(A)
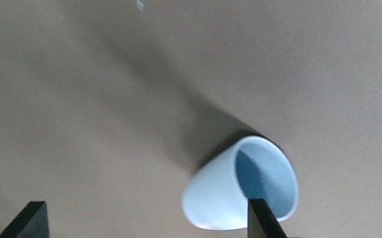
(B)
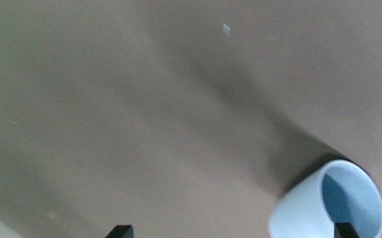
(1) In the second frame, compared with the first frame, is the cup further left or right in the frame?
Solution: right
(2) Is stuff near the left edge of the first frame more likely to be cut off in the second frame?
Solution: no
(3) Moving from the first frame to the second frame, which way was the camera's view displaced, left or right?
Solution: left
